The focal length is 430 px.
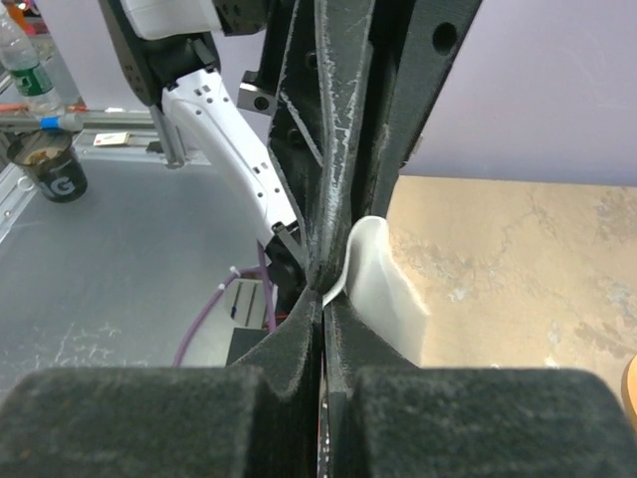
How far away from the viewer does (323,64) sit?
0.123 m

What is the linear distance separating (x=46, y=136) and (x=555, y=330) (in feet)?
2.618

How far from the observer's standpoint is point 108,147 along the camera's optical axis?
0.781 m

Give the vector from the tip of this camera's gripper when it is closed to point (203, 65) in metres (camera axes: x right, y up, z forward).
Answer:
(-0.124, 0.203, 0.316)

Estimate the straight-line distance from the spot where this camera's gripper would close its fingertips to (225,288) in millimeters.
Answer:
439

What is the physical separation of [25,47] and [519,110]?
0.894 metres

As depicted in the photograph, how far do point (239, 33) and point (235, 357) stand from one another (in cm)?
35.4

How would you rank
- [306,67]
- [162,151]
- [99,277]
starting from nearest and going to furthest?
[306,67], [99,277], [162,151]

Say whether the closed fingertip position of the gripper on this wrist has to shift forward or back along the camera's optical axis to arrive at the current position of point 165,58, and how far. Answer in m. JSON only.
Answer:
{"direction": "forward", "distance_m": 0.293}

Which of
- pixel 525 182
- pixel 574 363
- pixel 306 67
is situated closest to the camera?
pixel 306 67

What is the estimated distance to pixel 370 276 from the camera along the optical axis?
0.110 meters

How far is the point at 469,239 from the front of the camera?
2.051 ft

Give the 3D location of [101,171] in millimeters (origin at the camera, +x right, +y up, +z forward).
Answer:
(-368, 114, 739)

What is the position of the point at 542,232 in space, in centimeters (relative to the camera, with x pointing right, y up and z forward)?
(33.1, 0.9, 62.8)

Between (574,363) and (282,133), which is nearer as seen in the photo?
(282,133)

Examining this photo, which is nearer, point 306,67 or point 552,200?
point 306,67

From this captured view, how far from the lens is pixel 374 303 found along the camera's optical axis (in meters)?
0.110

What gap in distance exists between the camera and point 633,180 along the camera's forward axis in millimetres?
714

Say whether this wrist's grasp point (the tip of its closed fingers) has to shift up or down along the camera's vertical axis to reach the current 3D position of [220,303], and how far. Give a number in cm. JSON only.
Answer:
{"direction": "down", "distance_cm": 6.5}

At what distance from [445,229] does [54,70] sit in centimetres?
87.9

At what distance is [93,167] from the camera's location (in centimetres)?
74.5

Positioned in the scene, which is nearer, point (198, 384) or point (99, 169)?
point (198, 384)

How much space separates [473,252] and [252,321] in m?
0.321

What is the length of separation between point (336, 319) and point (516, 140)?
683 mm

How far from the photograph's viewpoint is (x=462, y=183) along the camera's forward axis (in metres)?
0.705

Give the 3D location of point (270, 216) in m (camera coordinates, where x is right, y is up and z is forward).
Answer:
(-0.049, 0.023, 0.441)

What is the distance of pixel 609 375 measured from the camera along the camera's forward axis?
0.481m
